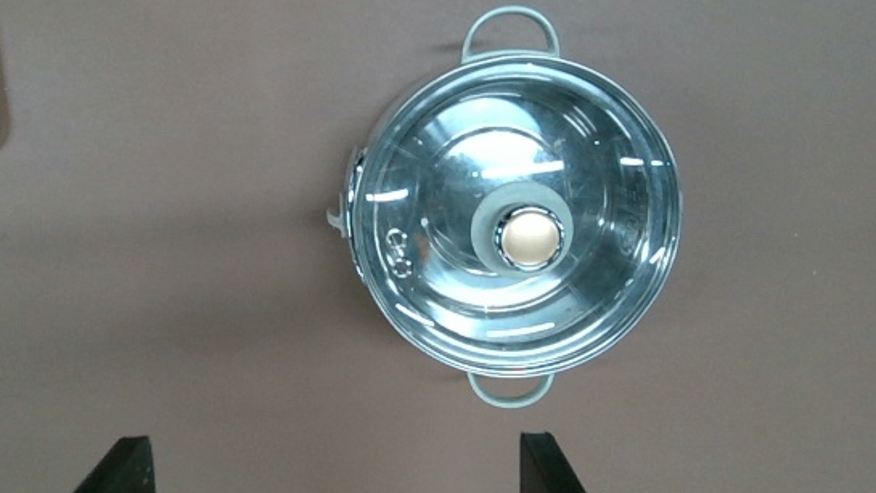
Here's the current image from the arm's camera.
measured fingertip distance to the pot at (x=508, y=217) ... 27 cm
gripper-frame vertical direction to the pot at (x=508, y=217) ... up
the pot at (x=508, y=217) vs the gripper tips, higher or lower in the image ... higher
